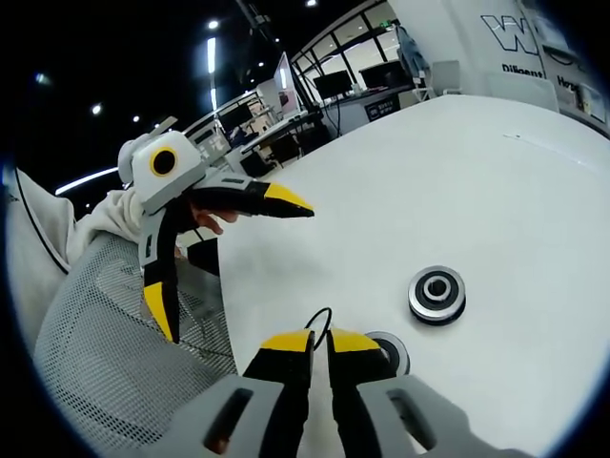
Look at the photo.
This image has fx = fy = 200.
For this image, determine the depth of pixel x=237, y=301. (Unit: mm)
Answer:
In this image, the depth of pixel x=237, y=301 is roughly 217 millimetres.
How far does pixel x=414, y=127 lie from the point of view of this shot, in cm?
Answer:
Looking through the camera, pixel x=414, y=127 is about 42.2 centimetres away.
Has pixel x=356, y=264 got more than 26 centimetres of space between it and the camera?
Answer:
no
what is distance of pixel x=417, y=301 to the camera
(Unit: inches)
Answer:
Pixel x=417, y=301 appears at a camera distance of 4.5 inches.
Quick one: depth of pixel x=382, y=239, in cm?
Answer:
Pixel x=382, y=239 is at a depth of 19.6 centimetres.
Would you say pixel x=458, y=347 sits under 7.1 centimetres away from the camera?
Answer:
no
